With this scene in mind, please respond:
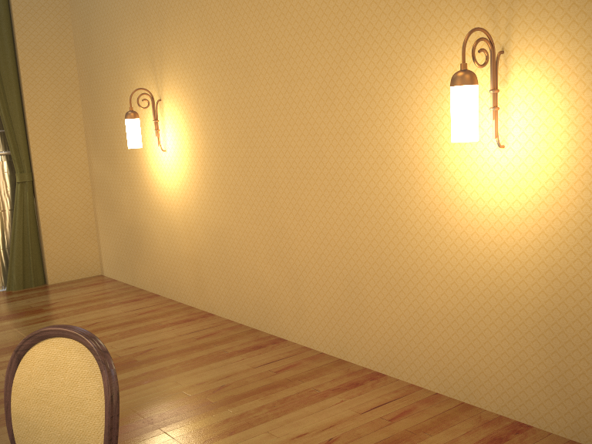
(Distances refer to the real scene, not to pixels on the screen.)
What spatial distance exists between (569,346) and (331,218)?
5.22 ft

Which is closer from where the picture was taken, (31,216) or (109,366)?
(109,366)

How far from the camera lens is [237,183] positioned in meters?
4.83

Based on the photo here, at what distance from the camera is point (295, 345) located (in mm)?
4481

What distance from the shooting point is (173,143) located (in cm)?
549

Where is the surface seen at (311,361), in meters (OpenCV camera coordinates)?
(0.09, 0.86, 4.16)

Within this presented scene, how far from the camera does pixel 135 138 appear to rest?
5374 mm

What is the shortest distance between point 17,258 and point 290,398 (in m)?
4.07

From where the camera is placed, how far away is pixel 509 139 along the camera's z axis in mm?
3039

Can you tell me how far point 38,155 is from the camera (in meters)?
6.66

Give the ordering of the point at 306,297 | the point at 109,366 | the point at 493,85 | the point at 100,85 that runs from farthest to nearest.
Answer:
the point at 100,85
the point at 306,297
the point at 493,85
the point at 109,366

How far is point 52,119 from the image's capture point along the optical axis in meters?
6.73

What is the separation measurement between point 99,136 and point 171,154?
1465mm

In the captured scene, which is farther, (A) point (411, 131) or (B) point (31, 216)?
(B) point (31, 216)

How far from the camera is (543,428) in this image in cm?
309

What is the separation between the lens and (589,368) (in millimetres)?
2874

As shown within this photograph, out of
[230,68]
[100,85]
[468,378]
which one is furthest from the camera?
[100,85]

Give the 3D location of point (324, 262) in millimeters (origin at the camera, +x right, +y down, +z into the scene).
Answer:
(176, 248, 4173)

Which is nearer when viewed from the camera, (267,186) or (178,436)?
(178,436)

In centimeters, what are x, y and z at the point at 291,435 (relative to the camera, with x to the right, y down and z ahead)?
(-2, 101, 319)

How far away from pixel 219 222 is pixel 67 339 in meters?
3.29

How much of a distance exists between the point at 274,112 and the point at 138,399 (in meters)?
1.93

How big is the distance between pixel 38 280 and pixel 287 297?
3380mm
